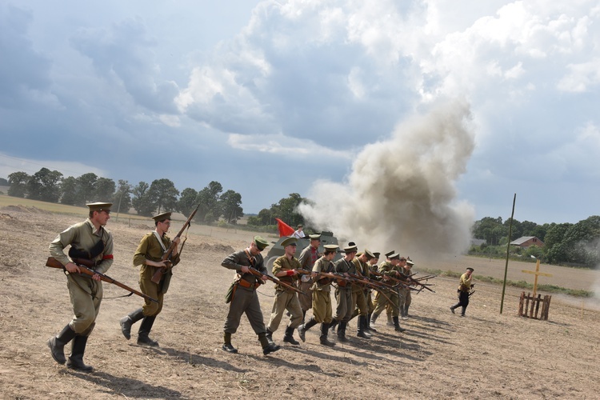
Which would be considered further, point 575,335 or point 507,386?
point 575,335

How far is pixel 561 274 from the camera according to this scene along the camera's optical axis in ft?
172

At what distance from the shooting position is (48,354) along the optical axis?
21.9ft

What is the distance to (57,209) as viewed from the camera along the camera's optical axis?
54.8 meters

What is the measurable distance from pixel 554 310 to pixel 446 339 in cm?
1436

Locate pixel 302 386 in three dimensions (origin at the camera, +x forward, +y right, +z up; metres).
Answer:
(7.01, 0.04, -2.47)

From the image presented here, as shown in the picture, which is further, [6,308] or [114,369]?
[6,308]

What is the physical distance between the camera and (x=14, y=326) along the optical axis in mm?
7789

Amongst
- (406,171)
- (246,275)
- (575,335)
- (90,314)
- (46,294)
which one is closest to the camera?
(90,314)

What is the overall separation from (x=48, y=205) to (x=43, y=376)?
202 ft

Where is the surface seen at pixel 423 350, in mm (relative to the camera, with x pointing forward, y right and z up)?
(11102, 2605, -3161)

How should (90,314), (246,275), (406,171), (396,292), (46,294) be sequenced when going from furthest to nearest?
(406,171), (396,292), (46,294), (246,275), (90,314)

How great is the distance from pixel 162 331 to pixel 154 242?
2222mm

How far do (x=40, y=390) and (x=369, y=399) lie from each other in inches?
153

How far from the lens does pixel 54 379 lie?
5.82m

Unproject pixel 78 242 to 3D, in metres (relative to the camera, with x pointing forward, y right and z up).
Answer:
(6.39, -2.68, -0.51)

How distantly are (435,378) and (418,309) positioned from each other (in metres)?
9.91

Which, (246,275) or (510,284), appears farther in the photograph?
(510,284)

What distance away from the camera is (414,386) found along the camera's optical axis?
777cm

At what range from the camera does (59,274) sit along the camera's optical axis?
1351 cm

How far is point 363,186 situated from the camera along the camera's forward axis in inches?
1517

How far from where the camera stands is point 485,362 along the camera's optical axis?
409 inches

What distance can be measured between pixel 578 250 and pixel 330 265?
65384 mm
